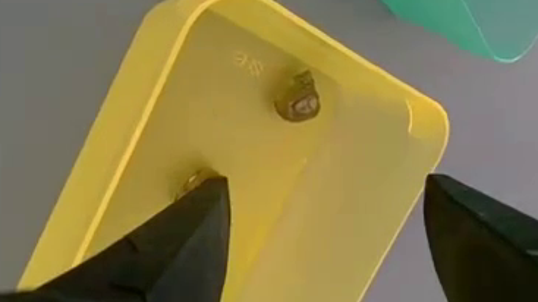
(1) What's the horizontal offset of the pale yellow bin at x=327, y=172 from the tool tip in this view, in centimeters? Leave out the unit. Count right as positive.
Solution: 1.3
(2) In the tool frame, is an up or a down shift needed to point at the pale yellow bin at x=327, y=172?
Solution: down
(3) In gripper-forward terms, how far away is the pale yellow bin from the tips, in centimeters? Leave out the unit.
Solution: 12.5
